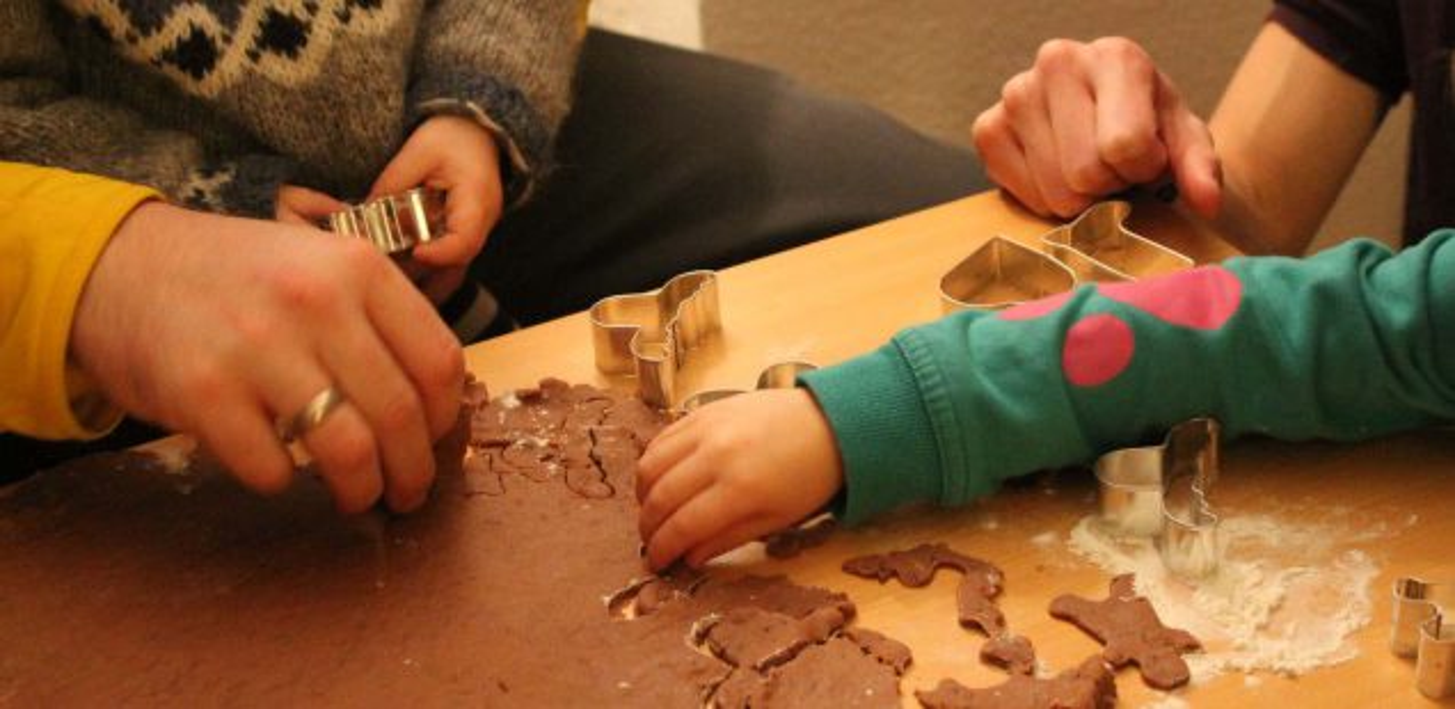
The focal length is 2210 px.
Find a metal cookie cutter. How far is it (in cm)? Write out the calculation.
Pixel: (1167, 497)
Edge pixels: (1154, 447), (1188, 577)
Apparent size = sqrt((1188 - 1154)^2 + (577 - 447)^2) = 134 px
Actual size ≈ 5.7 cm
Depth = focal length * actual size / apparent size = 2210 * 5.7 / 134 = 94.0 cm
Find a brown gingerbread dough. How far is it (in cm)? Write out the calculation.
Pixel: (1131, 632)
Edge pixels: (1062, 595), (1188, 673)
Apparent size = sqrt((1188 - 1062)^2 + (673 - 595)^2) = 148 px
Actual size ≈ 5.8 cm
Depth = focal length * actual size / apparent size = 2210 * 5.8 / 148 = 86.6 cm
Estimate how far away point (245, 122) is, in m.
1.174
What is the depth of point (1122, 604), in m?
0.881
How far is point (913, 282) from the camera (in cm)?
114.1
